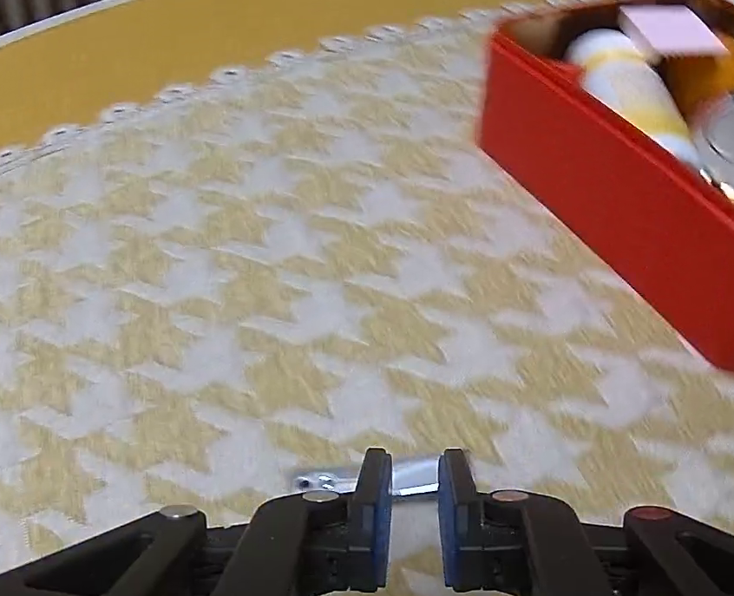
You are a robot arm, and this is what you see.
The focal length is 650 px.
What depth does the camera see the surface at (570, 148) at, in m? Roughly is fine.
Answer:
approx. 0.25 meters
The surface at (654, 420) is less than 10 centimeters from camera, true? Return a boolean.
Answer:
false
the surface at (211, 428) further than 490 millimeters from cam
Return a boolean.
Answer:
false
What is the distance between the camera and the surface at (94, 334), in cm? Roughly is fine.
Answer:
approx. 24 centimeters
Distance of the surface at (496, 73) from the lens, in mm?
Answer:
approx. 278 millimeters
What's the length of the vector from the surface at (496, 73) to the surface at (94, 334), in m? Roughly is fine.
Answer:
approx. 0.21 meters
